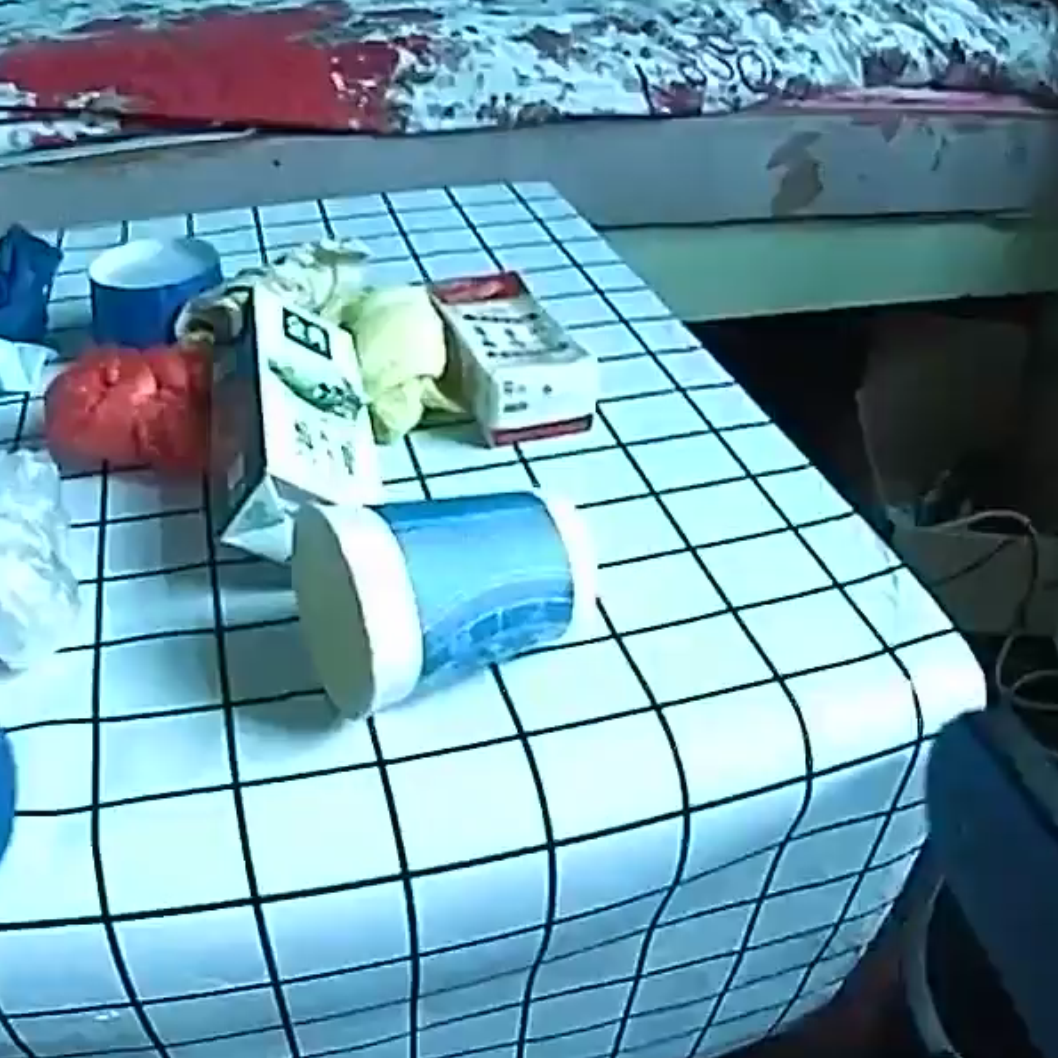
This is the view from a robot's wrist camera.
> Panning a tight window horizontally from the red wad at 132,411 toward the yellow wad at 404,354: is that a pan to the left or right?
right
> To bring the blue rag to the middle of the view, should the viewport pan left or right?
left
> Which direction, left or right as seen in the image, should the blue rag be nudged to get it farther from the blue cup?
left
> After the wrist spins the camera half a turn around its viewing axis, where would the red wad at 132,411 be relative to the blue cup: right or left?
right
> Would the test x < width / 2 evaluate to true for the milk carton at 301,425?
yes
